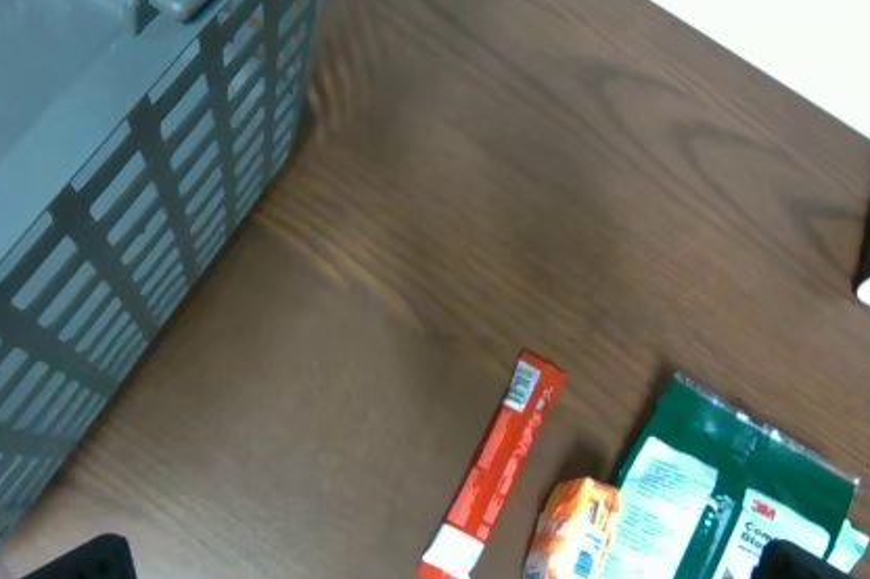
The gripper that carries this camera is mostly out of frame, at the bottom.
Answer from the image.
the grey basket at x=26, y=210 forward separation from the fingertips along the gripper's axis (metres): 0.12
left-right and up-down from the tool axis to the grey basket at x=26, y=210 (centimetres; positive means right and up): [-12, 2]
